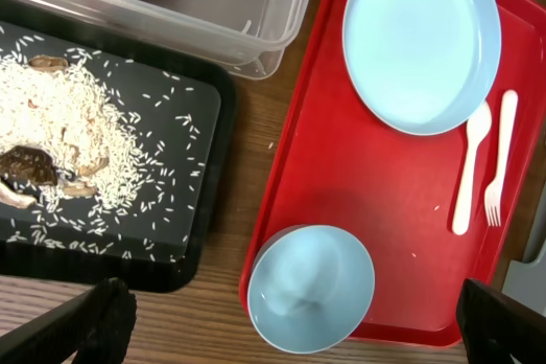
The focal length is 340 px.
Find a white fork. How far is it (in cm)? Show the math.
Location: (509, 98)
Edges: (490, 225), (509, 90)
Size in pixels = sqrt((509 - 490)**2 + (225 - 90)**2) = 136 px
Real size ~ 15.7 cm
Depth = focal length * real size / size in pixels = 340 * 15.7 / 136 = 39.2 cm
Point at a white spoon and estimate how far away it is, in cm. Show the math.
Location: (479, 121)
Edges: (454, 233), (483, 103)
Size in pixels = sqrt((483 - 454)**2 + (233 - 103)**2) = 133 px
Real size ~ 15.0 cm
Depth = focal length * real size / size in pixels = 340 * 15.0 / 133 = 38.3 cm
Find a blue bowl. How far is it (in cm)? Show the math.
Location: (312, 275)
Edges: (248, 289), (373, 289)
Size in pixels = 373 - 248 = 125 px
Real size ~ 12.0 cm
Depth = focal length * real size / size in pixels = 340 * 12.0 / 125 = 32.6 cm
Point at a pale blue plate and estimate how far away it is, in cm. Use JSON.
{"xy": [422, 35], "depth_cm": 34.8}
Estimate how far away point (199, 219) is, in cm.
30.1
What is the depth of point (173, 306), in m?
0.313
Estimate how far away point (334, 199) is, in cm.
34.5
